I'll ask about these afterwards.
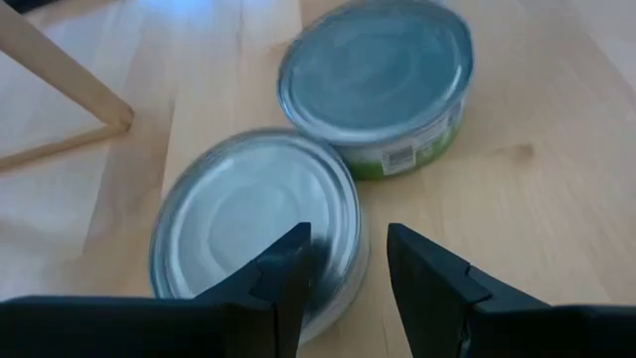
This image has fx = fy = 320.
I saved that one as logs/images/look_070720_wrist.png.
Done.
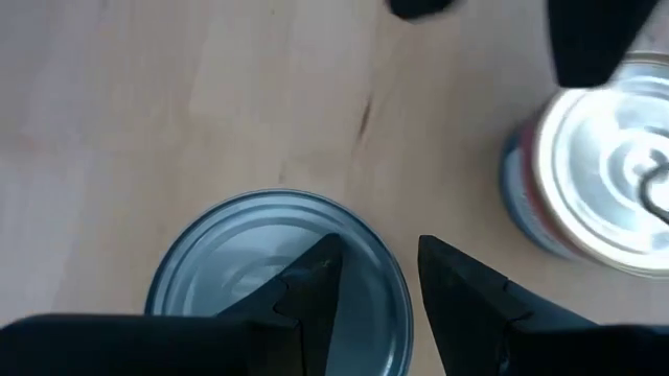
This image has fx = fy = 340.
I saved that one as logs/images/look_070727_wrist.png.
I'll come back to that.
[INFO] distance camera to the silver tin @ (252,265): 12 centimetres
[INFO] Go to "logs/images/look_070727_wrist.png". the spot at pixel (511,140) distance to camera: 16 centimetres
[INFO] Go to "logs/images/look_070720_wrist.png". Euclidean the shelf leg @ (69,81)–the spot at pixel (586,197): 26 centimetres
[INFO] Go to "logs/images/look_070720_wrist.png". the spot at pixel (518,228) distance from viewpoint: 12 centimetres
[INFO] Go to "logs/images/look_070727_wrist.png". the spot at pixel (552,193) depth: 12 centimetres
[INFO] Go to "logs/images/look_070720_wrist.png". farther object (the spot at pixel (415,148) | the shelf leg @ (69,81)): the shelf leg @ (69,81)
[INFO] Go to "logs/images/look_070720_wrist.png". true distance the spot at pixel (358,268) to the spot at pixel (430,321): 5 centimetres
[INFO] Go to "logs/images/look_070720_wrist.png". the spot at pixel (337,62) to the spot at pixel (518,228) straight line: 10 centimetres
